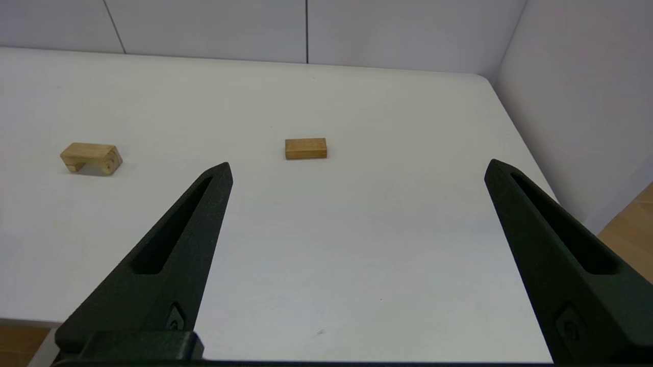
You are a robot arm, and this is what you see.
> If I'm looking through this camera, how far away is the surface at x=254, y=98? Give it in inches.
Around 22 in.
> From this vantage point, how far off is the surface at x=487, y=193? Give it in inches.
The surface at x=487, y=193 sits about 16 in away.
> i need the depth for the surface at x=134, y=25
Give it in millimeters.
Estimated at 650 mm.
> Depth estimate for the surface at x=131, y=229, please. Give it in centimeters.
Roughly 36 cm from the viewpoint.
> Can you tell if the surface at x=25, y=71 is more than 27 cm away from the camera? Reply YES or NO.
YES
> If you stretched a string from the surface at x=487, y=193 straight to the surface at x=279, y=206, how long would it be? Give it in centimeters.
Estimated: 26 cm.
